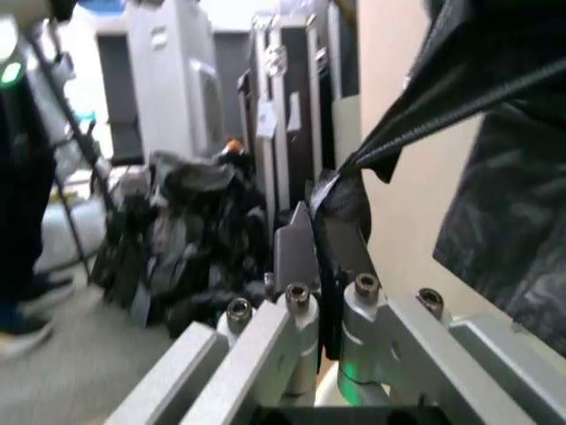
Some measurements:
Query: Give me the depth of the point at (285, 64).
Result: Roughly 1130 millimetres.
Query: Depth of the point at (455, 146) from the viewer?
Result: Its depth is about 475 millimetres.
Query: If I'm looking through this camera, how far away is the point at (271, 85)?
Result: Maybe 1144 millimetres.
Query: depth from camera for the point at (413, 158)
Result: The camera is 567 millimetres from the point at (413, 158).
Query: What depth would a depth sensor at the camera report for the point at (292, 199)?
Result: Maybe 1186 millimetres.
Query: Depth reading at the point at (286, 147)?
Result: Depth: 1164 millimetres.
Query: From the camera, how far is the point at (277, 94)?
Result: Close to 1146 millimetres.
